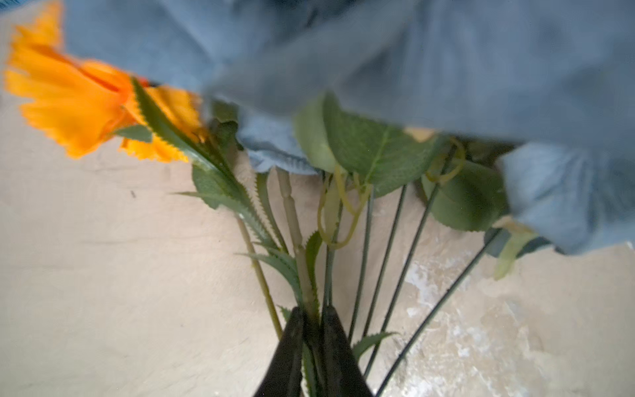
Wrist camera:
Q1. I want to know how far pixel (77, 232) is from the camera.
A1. About 141mm

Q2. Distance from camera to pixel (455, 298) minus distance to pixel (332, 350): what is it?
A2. About 54mm

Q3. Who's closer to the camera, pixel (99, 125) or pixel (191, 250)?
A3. Pixel (99, 125)

